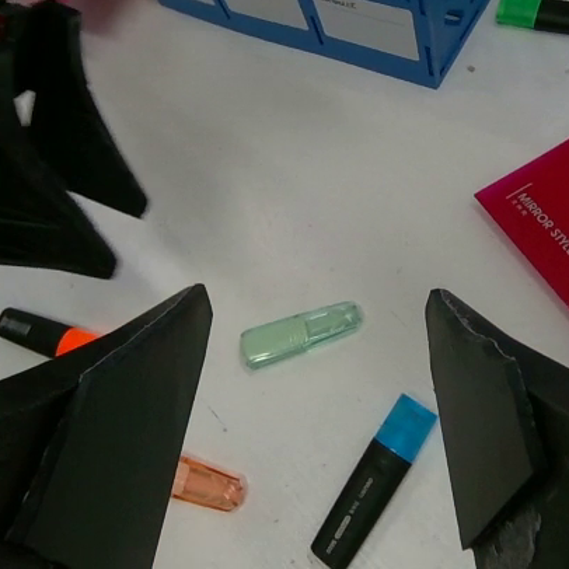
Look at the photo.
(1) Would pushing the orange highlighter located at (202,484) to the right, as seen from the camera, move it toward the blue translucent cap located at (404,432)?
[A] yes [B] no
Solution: [A]
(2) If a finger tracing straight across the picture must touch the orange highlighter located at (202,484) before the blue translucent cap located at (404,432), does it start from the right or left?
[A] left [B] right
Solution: [A]
